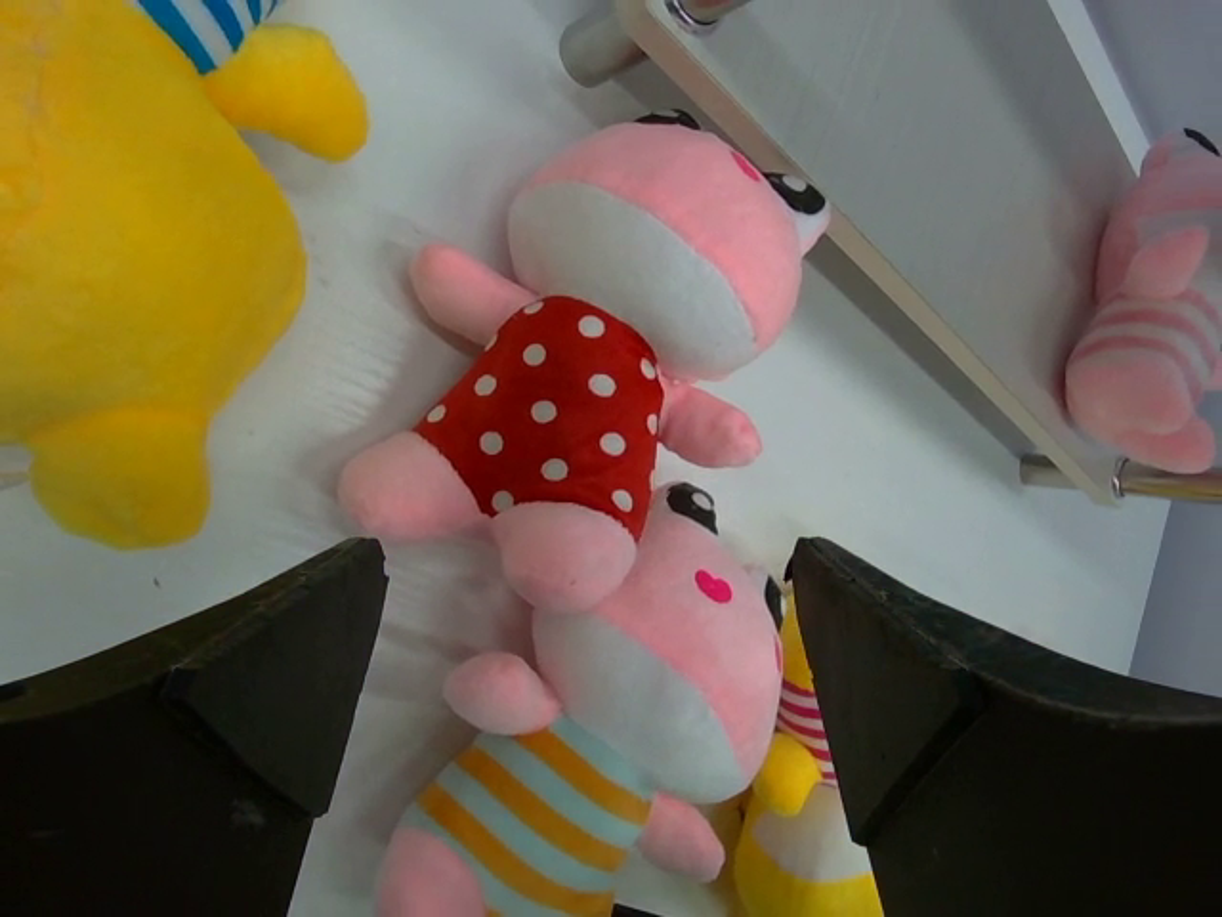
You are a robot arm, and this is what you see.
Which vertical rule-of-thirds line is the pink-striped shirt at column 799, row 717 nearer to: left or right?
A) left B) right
B
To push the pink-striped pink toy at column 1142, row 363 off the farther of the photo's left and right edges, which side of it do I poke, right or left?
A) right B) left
A
